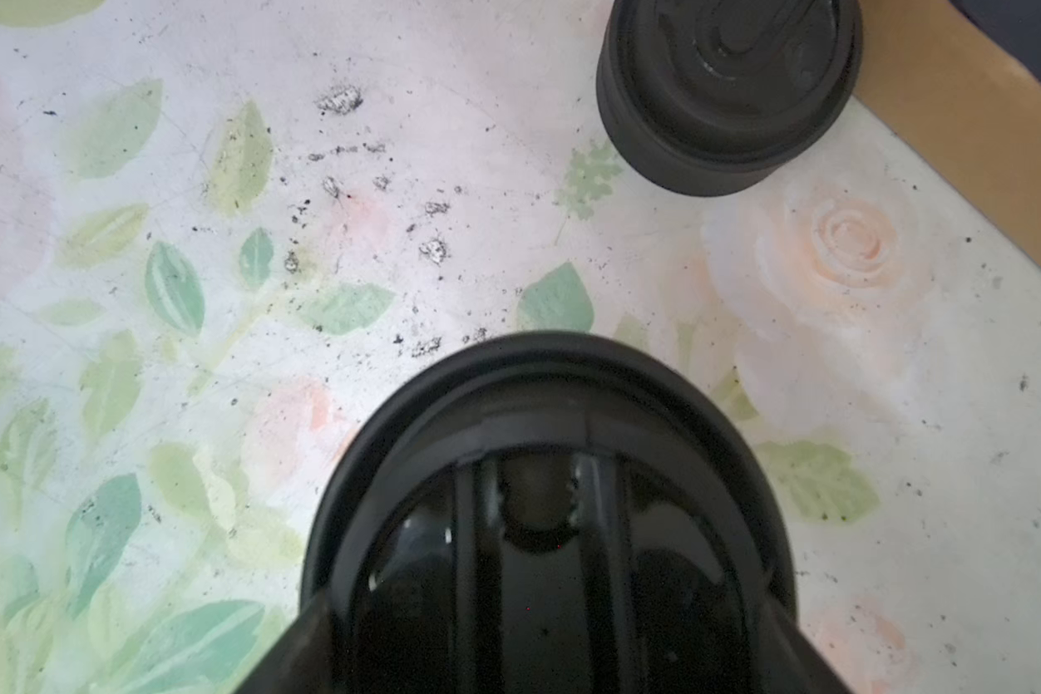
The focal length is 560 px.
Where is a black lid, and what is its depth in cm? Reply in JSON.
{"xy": [550, 558], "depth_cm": 10.0}
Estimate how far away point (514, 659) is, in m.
0.096
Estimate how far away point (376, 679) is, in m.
0.095
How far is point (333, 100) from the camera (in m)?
0.225
